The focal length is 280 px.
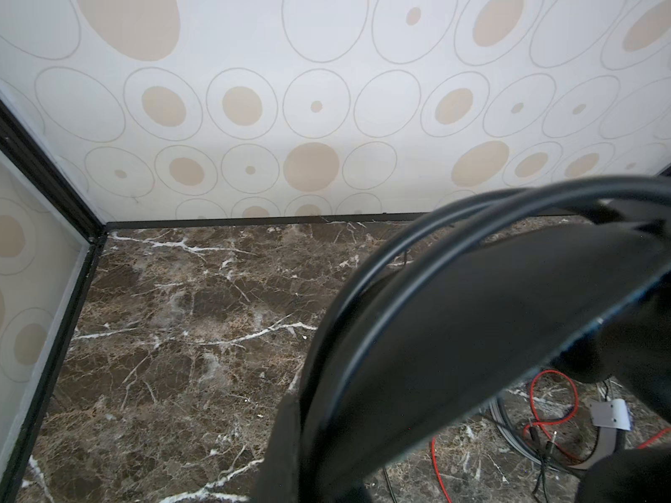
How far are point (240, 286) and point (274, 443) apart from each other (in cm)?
43.6

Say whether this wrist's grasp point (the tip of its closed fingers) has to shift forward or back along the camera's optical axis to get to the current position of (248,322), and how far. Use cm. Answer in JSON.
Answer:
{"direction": "forward", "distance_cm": 35.5}

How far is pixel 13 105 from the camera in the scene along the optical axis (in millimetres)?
341

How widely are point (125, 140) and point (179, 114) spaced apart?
102 millimetres

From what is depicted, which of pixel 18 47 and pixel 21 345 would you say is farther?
pixel 21 345

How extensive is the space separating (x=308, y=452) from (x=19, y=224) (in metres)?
0.575

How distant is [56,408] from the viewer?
34.3 centimetres

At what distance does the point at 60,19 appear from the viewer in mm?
286

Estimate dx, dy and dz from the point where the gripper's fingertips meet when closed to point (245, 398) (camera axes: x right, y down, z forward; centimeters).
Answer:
(-11.8, 14.6, 29.7)

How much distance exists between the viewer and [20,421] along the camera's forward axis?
36.0cm

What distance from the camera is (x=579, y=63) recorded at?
451 mm

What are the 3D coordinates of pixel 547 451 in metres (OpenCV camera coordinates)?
(0.286, 0.255, 0.415)

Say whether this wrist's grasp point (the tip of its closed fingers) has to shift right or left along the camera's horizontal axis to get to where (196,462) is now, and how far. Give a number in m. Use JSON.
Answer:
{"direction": "left", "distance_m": 0.168}

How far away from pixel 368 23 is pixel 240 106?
199 mm

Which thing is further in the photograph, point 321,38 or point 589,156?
point 589,156

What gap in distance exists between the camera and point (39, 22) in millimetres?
284

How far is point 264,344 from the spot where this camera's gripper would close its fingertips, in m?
0.366

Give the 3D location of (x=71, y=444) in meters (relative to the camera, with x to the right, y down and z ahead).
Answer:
(-0.340, 0.233, 0.329)

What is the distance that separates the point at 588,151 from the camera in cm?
59.8

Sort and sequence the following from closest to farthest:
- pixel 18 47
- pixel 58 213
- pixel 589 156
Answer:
pixel 18 47
pixel 58 213
pixel 589 156

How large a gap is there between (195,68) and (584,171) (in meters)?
0.760

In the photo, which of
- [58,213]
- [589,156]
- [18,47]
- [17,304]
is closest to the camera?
[18,47]

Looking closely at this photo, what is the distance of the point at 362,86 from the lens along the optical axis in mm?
419

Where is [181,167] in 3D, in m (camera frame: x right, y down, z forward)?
(-0.269, -0.137, 0.466)

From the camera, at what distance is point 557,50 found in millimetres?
431

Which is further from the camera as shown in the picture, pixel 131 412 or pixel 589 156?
pixel 589 156

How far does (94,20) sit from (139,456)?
0.496 metres
